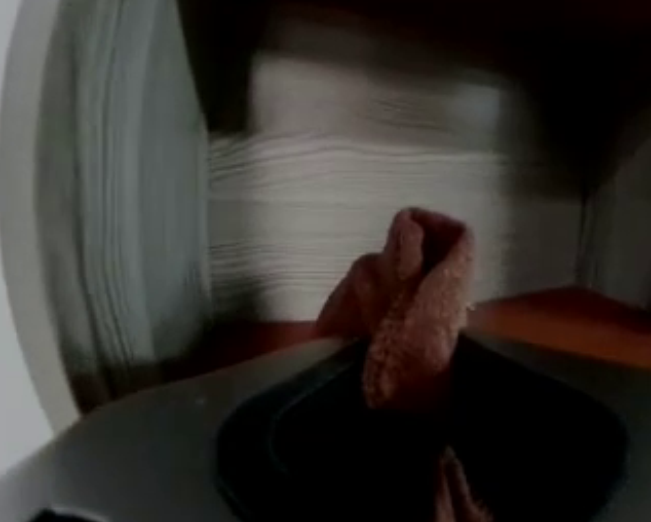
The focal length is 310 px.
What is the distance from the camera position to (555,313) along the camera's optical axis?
0.193 meters

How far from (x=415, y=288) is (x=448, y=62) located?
0.163 meters

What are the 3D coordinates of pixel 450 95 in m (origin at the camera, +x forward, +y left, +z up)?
(0.172, -0.081, 0.108)

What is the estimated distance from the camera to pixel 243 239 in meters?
0.190

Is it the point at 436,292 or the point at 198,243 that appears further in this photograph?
the point at 198,243

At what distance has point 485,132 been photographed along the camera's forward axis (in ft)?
0.599

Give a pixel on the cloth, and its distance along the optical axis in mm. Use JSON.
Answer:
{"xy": [405, 290], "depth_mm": 98}

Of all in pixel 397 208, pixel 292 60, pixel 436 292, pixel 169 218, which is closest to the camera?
pixel 436 292

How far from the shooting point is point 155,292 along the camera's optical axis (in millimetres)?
117

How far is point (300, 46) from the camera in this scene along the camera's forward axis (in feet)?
0.513

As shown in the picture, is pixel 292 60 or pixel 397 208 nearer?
pixel 292 60

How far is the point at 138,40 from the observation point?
0.074m

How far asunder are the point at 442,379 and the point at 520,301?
0.570ft

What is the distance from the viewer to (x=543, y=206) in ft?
0.681

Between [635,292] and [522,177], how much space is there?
138 mm

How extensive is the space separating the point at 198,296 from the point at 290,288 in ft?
0.183

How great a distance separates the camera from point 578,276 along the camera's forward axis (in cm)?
23.4

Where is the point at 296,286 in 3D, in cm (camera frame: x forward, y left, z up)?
(20.2, 1.8, -1.6)
